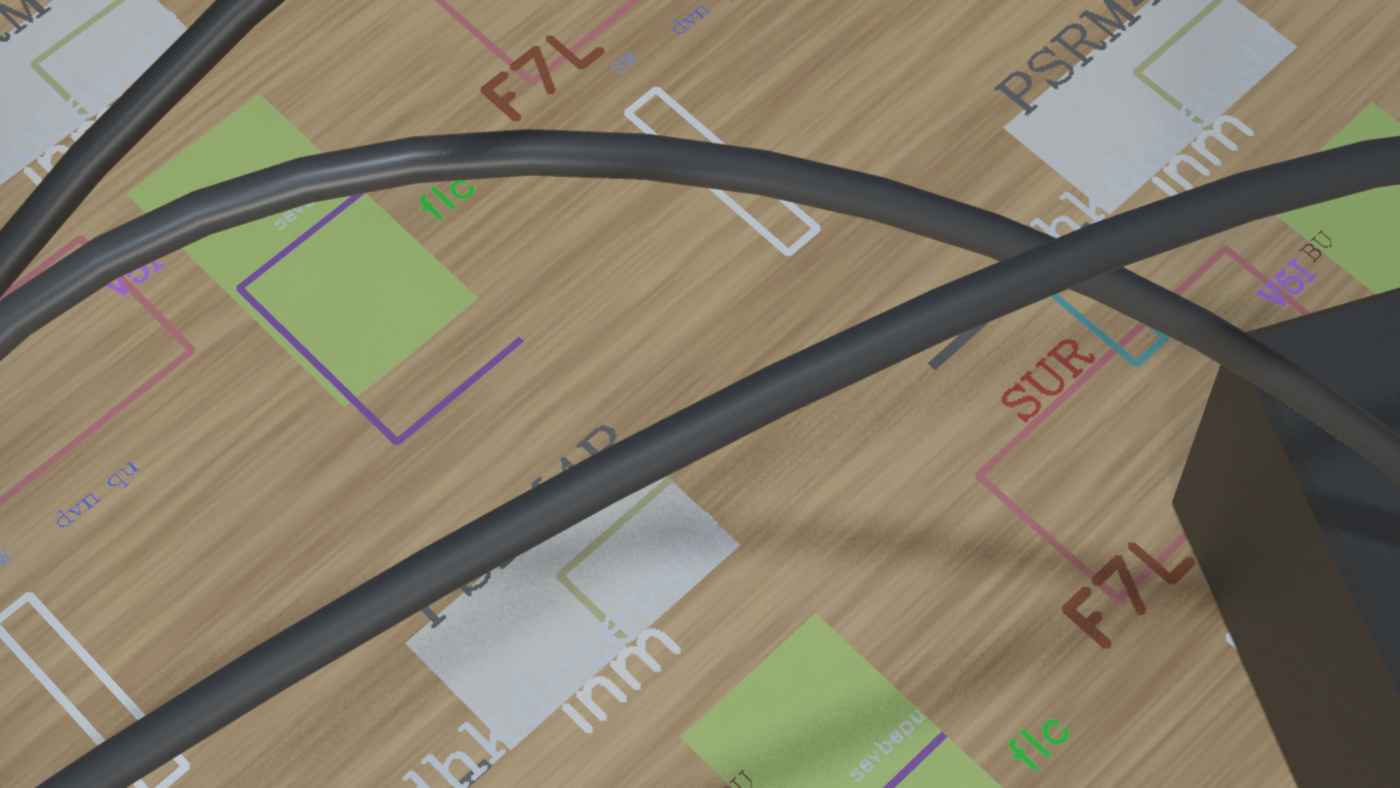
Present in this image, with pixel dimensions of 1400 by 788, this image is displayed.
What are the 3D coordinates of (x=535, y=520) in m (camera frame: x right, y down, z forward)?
(-0.020, 0.015, 0.317)

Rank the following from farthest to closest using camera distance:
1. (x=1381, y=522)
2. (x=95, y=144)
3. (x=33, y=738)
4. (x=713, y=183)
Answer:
(x=33, y=738) > (x=1381, y=522) > (x=713, y=183) > (x=95, y=144)

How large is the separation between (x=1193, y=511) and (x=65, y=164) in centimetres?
30.2

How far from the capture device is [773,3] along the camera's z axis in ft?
1.994

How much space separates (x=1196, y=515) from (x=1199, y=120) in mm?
106

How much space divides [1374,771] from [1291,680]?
0.035 m

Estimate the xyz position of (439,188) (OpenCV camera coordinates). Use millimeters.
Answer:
(-59, -46, 585)

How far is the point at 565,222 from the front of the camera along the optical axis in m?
0.581

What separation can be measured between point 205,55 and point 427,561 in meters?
0.070

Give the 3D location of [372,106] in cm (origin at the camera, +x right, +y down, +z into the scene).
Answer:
(-7.5, -6.6, 59.6)

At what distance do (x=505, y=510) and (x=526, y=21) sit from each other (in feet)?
1.001

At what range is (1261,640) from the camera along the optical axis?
51.3 centimetres

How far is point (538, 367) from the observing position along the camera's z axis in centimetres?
56.4

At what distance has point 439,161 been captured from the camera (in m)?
0.347

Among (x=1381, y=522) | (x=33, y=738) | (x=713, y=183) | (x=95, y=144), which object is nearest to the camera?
(x=95, y=144)

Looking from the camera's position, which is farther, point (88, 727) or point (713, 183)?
point (88, 727)

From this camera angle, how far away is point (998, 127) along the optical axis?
591 millimetres

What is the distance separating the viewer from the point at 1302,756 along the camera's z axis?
508mm

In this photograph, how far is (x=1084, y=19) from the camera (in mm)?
605

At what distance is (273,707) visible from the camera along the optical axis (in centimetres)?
52.9

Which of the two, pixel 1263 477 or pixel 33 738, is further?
pixel 33 738

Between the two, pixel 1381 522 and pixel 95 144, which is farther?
pixel 1381 522

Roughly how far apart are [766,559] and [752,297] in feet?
0.206
